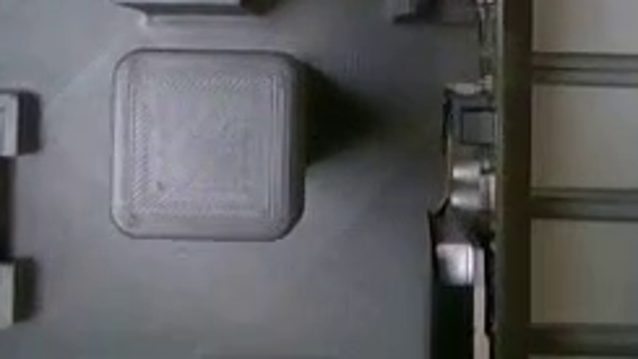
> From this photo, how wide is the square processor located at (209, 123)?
It's about 2.8 cm across.
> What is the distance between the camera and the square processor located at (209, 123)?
15.3 cm, roughly.
